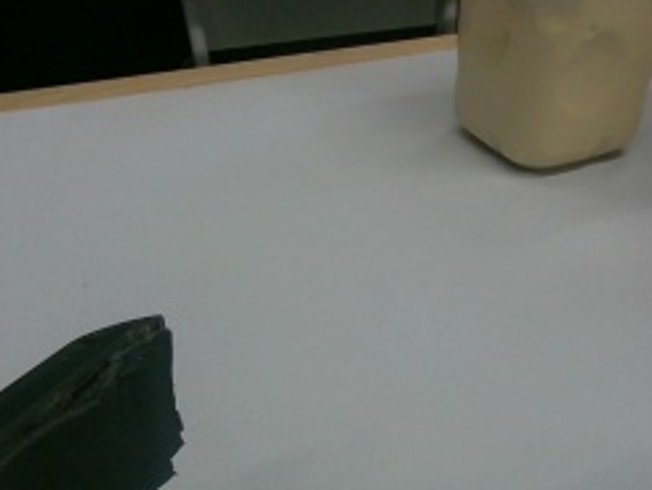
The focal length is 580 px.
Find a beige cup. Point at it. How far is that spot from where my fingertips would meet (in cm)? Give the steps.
Where the fingertips would meet: pixel (457, 353), depth ≈ 11.2 cm
Beige cup: pixel (560, 57), depth ≈ 25.4 cm
Forward = object depth − fingertip depth = 25.4 − 11.2 = 14.2 cm
Right of the fingertips ≈ 5.9 cm
Down from the fingertips ≈ -12.2 cm
Distance = √(forward² + right² + down²) = √(14.2² + 5.9² + (-12.2)²) = 19.6 cm
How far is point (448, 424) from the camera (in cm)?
17.9
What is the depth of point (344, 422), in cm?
17.9
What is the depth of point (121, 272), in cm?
23.2
